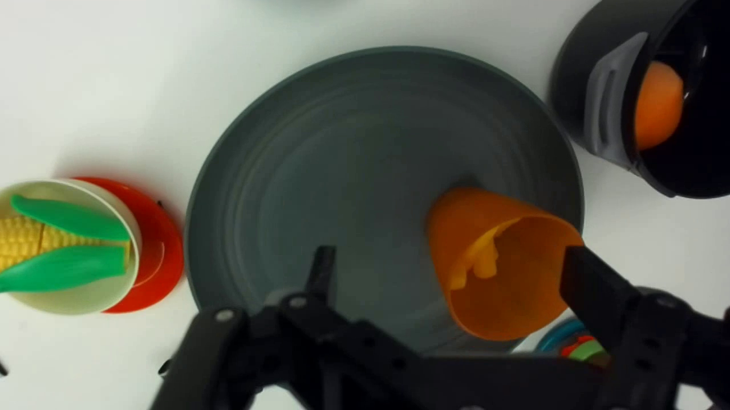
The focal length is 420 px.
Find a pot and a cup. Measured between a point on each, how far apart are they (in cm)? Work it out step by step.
Pot: at (573, 97), depth ≈ 23.8 cm
Cup: at (465, 228), depth ≈ 22.9 cm
Gap in the image plane ≈ 9.8 cm
Depth gap = 23.8 − 22.9 = 0.9 cm
Straight-line distance = √(gap in the image plane² + depth gap²) = √(9.8² + 0.9²) = 9.8 cm
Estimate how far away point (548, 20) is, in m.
0.26
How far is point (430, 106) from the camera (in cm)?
25.6
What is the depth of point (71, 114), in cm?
24.0
